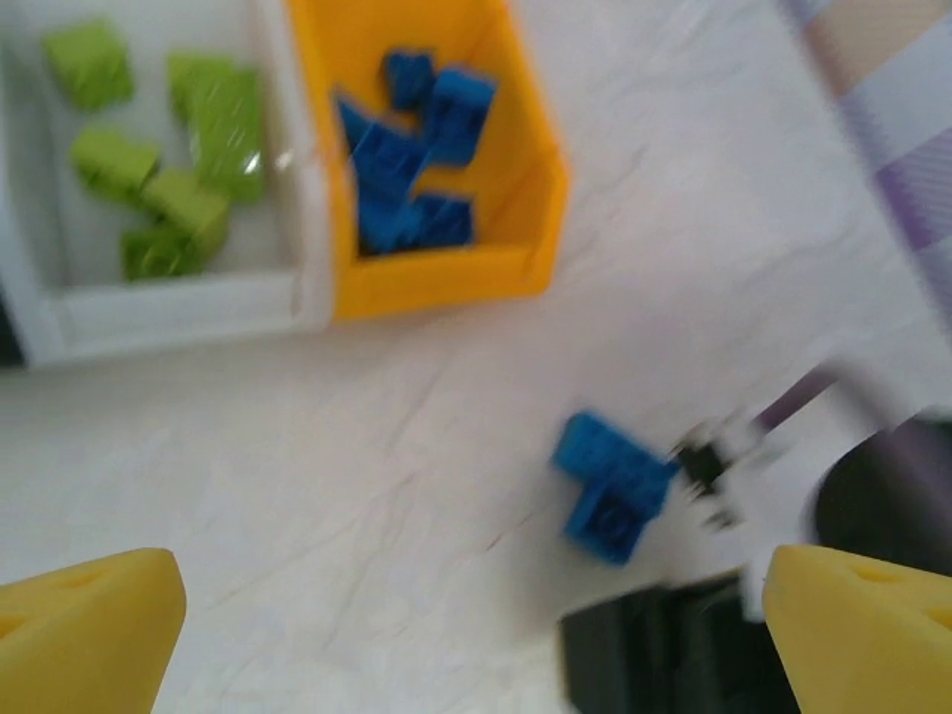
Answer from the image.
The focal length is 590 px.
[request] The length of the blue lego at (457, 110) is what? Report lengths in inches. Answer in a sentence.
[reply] The overall length of the blue lego at (457, 110) works out to 2.0 inches.
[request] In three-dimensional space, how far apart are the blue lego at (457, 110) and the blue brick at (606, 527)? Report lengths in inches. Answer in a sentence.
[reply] The segment joining the blue lego at (457, 110) and the blue brick at (606, 527) has a length of 9.5 inches.
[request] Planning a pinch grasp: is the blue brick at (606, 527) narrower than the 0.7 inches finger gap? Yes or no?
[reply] No
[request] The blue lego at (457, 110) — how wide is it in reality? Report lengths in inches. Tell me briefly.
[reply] Measured across, the blue lego at (457, 110) comes to 1.3 inches.
